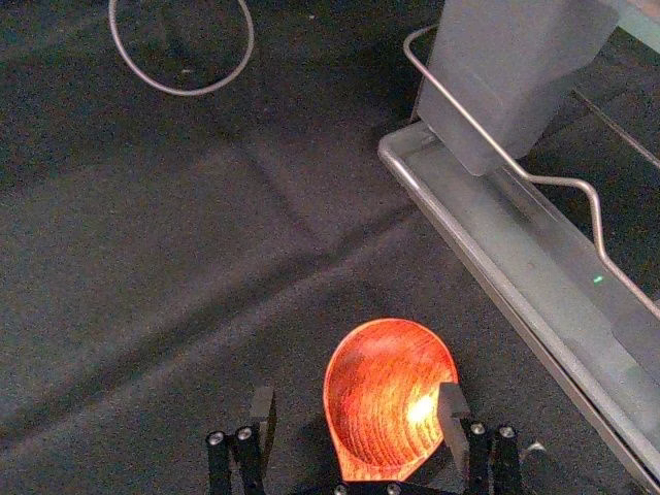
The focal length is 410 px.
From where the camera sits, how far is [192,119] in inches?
11.29

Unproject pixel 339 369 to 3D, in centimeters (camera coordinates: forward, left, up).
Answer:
(19.3, -0.5, -5.8)

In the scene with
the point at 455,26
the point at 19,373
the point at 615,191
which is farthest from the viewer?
the point at 615,191

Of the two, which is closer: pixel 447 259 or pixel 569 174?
pixel 447 259

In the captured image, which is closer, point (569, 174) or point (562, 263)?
point (562, 263)

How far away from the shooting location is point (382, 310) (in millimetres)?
230

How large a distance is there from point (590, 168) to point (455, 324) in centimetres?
16.7

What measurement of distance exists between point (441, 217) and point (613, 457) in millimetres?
149

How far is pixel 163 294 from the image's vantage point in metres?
0.23

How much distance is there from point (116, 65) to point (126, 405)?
250 mm

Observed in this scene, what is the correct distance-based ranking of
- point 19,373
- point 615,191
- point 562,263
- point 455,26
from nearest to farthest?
point 455,26 < point 19,373 < point 562,263 < point 615,191

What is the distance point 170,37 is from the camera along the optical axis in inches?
12.71

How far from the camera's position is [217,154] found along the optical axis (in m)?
0.27

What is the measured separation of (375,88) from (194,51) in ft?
0.48

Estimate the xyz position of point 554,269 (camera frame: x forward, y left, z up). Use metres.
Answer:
(0.235, -0.131, -0.012)

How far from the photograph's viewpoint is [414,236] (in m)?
0.25

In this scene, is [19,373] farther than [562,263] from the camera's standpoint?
No

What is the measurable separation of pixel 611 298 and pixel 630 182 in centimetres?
11.3

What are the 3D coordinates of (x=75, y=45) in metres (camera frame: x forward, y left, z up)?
(0.316, 0.199, 0.159)

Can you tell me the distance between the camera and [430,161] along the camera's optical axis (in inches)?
10.52

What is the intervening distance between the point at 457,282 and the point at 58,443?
0.22 metres

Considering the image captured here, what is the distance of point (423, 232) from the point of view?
0.25m

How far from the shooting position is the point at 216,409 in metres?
0.20
